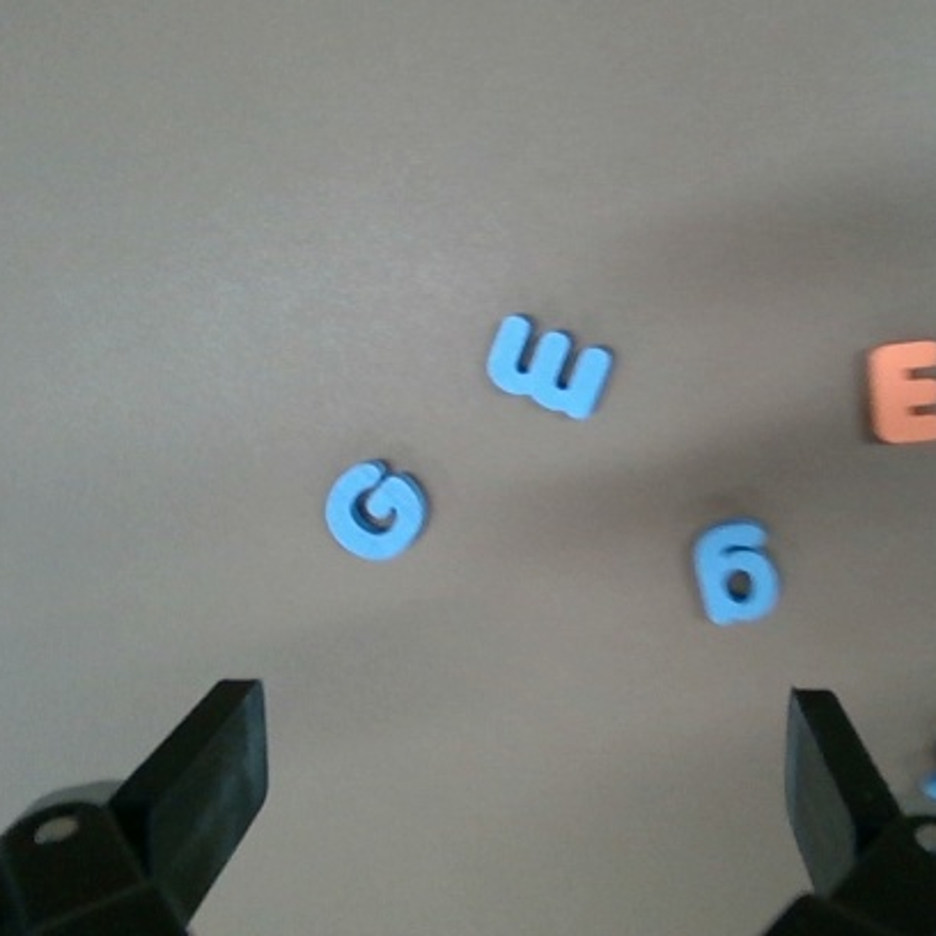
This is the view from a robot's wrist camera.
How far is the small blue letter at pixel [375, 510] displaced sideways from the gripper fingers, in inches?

Left by 2.3in

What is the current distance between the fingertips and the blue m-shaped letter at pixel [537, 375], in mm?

142mm

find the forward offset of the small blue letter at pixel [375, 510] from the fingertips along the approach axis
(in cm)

13.5cm

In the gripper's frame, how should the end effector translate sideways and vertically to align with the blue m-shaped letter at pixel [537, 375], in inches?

Left by 0.2in, then up by 2.3in

